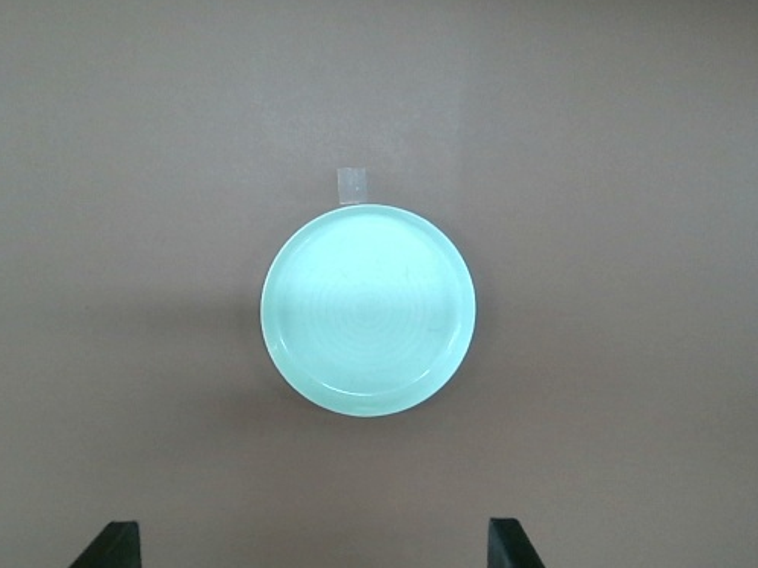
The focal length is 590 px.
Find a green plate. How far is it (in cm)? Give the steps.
Position in the image: (369, 294)
Endpoints: (293, 386), (443, 235)
Apparent size = √((443 − 293)² + (386 − 235)²) = 213 px
Actual size ≈ 18.4 cm
Depth = focal length × actual size / apparent size = 590 × 18.4 / 213 = 51.0 cm
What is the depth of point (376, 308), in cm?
51.9
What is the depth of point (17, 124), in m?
0.48
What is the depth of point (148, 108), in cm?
48.1
